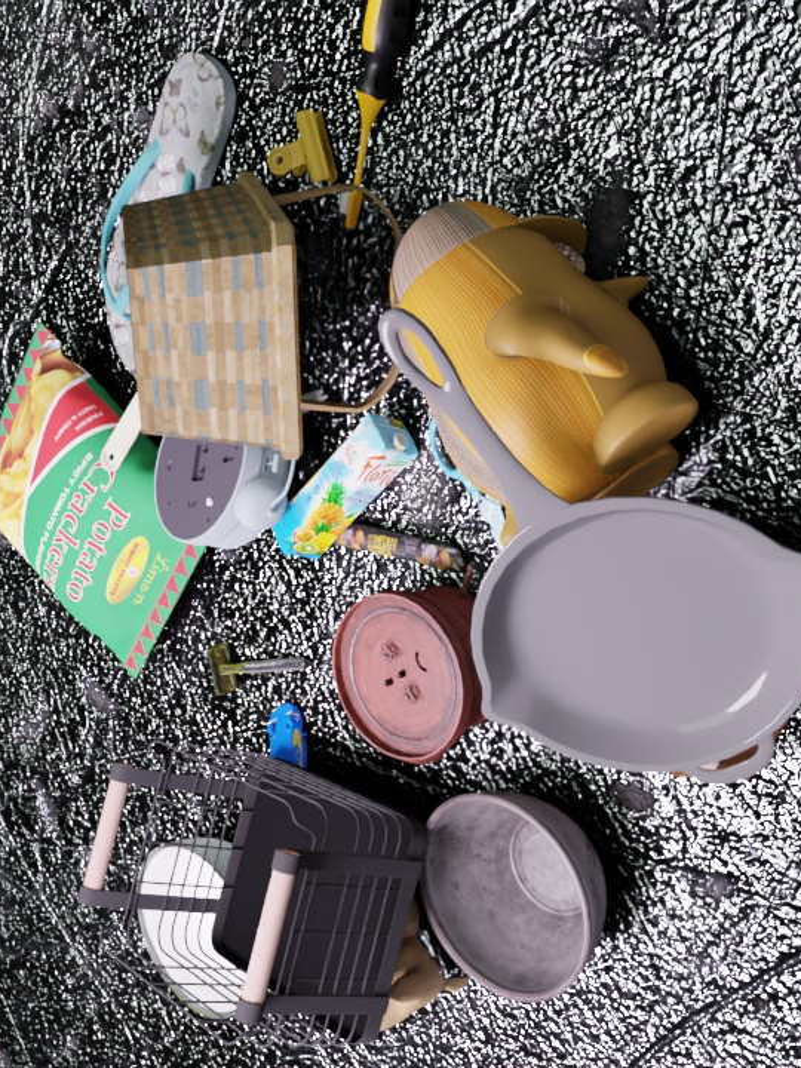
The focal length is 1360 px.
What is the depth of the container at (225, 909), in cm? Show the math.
Endpoints: (89, 854), (405, 924)
Actual size ≈ 23.1 cm
Apparent size = √((405 − 89)² + (924 − 854)²) = 324 px
Depth = focal length × actual size ÷ apparent size = 1360 × 23.1 ÷ 324 = 97.0 cm
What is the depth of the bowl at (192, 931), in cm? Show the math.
Endpoints: (184, 839), (201, 1016)
Actual size ≈ 15.3 cm
Apparent size = √((201 − 184)² + (1016 − 839)²) = 178 px
Depth = focal length × actual size ÷ apparent size = 1360 × 15.3 ÷ 178 = 116.9 cm
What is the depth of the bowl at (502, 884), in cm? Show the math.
Endpoints: (513, 792), (513, 999)
Actual size ≈ 14.2 cm
Apparent size = 999 − 792 = 207 px
Depth = focal length × actual size ÷ apparent size = 1360 × 14.2 ÷ 207 = 93.3 cm
